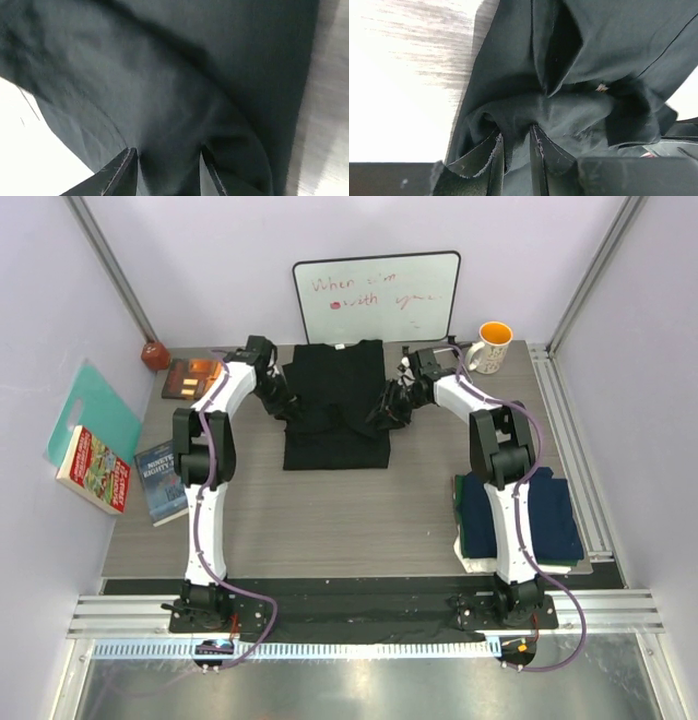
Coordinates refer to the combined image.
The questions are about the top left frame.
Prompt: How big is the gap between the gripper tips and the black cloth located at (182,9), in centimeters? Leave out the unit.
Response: 6.4

